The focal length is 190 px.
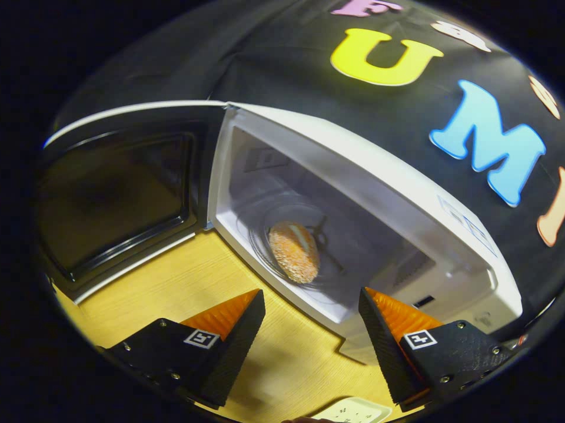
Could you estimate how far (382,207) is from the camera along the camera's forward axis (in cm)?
12.6

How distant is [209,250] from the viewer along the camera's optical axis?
0.295 metres

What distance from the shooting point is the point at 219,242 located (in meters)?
0.312

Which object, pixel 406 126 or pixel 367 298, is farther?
pixel 406 126

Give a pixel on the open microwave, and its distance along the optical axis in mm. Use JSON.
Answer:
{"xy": [405, 194], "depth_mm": 113}

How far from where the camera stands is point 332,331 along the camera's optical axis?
9.31 inches

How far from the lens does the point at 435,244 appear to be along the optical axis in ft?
0.341

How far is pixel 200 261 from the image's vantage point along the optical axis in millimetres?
275

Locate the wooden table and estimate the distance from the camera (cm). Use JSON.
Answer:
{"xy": [170, 288], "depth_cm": 22.1}

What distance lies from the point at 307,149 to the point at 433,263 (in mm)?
151

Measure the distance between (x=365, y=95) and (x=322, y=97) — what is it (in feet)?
0.422

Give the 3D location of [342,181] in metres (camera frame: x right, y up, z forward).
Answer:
(0.046, 0.027, 0.141)

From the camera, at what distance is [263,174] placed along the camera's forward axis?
359mm

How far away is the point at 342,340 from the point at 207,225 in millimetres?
312

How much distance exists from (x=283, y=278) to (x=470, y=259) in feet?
0.729

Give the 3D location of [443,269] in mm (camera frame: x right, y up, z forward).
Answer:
(125, -53, 101)

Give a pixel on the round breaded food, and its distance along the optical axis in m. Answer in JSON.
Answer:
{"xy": [293, 251], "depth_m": 0.252}

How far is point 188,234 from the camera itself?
278 mm

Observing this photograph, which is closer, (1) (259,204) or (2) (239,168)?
(2) (239,168)

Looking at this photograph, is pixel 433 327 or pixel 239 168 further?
pixel 239 168
